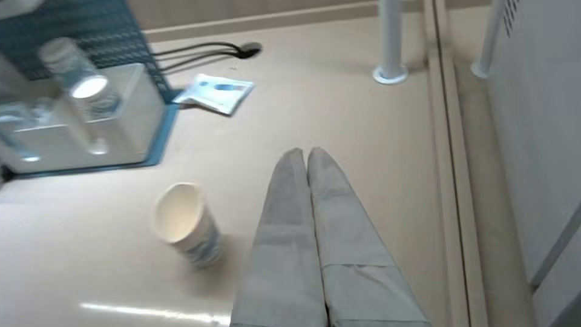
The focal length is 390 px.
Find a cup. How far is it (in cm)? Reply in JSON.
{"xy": [184, 223], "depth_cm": 46.1}
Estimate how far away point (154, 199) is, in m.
0.621
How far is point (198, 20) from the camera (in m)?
0.875
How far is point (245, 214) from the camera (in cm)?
56.1
